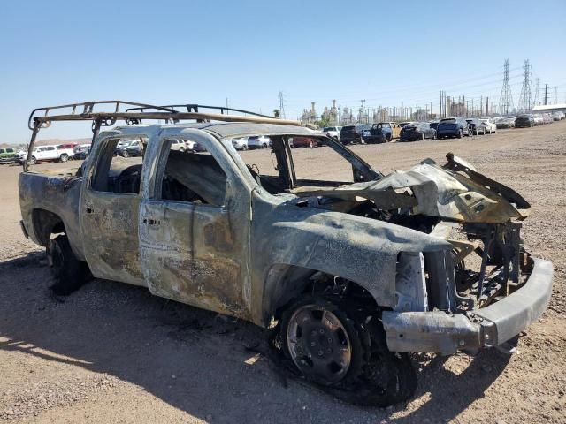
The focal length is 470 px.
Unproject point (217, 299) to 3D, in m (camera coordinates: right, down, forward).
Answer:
(-0.53, 0.70, 3.75)

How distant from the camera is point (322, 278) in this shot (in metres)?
3.50

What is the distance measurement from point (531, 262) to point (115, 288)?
4.41 meters

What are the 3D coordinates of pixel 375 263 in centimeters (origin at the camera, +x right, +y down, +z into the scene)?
(57, 32, 288)

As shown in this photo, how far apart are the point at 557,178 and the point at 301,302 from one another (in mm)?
11237

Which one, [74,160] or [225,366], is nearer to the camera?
[225,366]

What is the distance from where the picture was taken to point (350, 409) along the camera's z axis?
3.10 meters

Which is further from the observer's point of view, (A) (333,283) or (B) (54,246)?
(B) (54,246)

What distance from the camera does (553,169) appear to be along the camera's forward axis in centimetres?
1405

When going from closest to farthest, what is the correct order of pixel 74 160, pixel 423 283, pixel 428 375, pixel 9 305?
pixel 423 283
pixel 428 375
pixel 9 305
pixel 74 160

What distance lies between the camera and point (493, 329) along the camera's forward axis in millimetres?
2723

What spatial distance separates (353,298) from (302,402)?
0.79 m

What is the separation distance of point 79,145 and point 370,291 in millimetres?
42665

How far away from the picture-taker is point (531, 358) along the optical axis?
3.61 meters

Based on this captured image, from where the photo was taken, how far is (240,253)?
3490 millimetres

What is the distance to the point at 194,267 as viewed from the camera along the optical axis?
3.80 metres

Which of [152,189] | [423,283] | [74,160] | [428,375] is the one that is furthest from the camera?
[74,160]

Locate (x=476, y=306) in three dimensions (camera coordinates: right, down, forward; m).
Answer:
(1.31, 0.64, 3.19)

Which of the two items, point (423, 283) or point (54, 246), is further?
point (54, 246)

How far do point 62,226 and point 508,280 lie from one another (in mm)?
5032

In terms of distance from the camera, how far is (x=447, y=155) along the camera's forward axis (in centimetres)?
414

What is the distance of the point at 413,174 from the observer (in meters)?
3.48

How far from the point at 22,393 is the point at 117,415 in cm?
86
